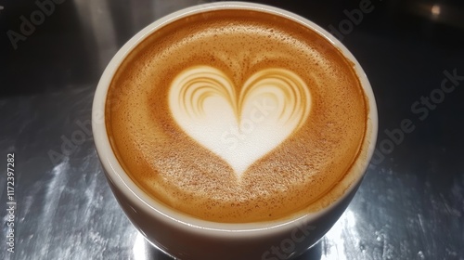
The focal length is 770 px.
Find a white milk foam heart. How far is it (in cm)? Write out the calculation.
Position in the image: (239, 110)
Edges: (171, 109), (308, 114)
Size in the image = sqrt((308 - 171)^2 + (114 - 109)^2) = 137 px
True size: about 4.6 cm
Distance from the camera = focal length * true size / size in the image = 770 * 4.6 / 137 = 25.9 cm
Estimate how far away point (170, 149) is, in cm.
24.7
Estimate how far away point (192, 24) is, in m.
0.283
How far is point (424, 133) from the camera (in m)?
0.332
